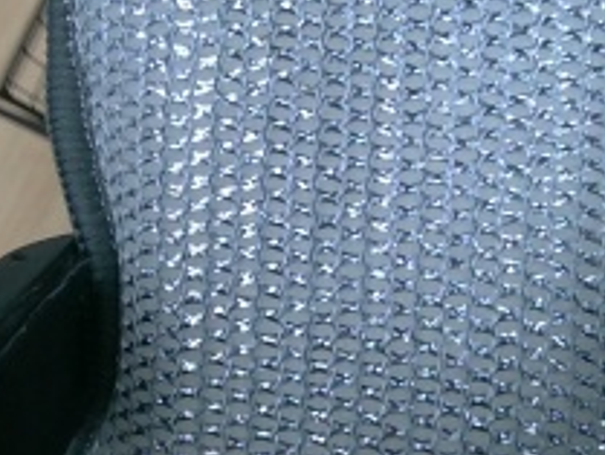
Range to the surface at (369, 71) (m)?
0.078 meters
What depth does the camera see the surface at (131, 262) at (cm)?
8.0 centimeters
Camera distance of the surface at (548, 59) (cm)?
7.8 centimeters
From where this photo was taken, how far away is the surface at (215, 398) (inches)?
3.1 inches
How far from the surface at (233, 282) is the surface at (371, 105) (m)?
0.028 meters
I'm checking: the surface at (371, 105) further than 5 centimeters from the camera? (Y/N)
Y
